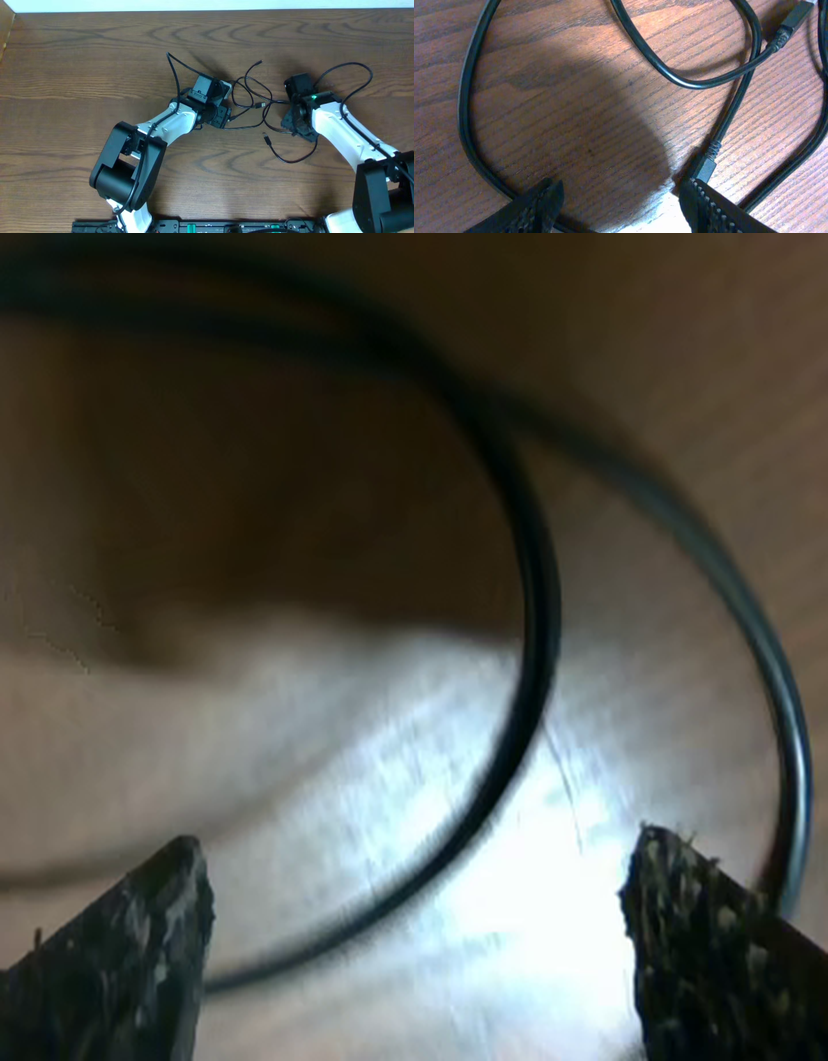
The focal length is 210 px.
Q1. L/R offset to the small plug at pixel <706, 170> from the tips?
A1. 4.4 cm to the right

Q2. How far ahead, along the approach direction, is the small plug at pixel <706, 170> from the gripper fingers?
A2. 1.3 cm

